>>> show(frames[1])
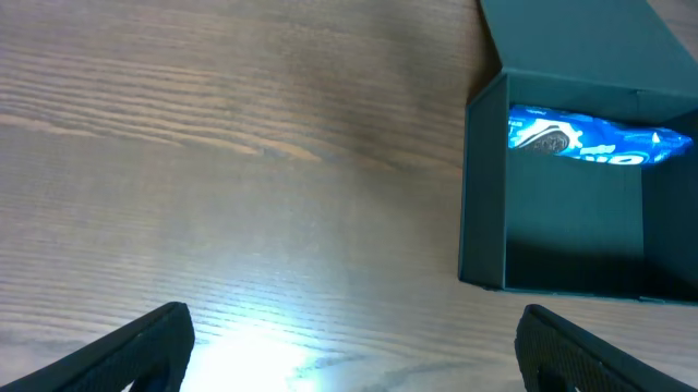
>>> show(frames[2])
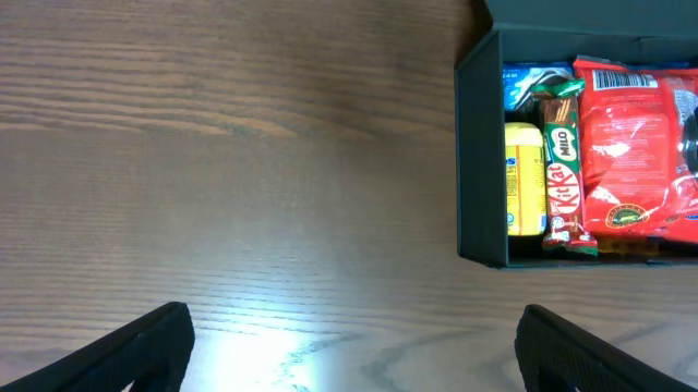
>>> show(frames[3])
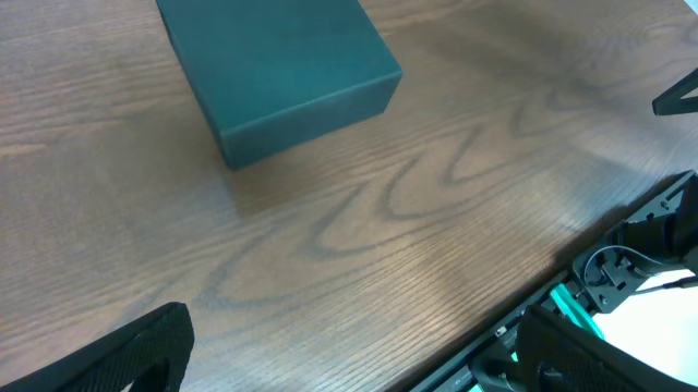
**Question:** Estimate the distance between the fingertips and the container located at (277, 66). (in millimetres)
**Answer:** 310 mm

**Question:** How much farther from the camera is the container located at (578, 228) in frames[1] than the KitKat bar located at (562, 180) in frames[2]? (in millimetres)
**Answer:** 82 mm

